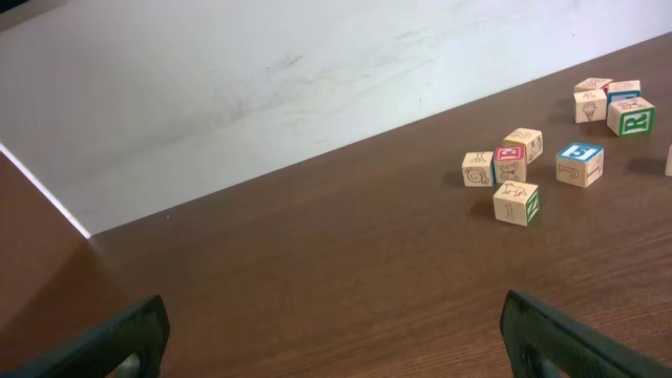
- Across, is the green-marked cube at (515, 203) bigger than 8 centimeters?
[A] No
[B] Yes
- A
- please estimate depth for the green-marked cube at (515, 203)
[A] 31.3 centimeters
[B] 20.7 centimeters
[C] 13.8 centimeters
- A
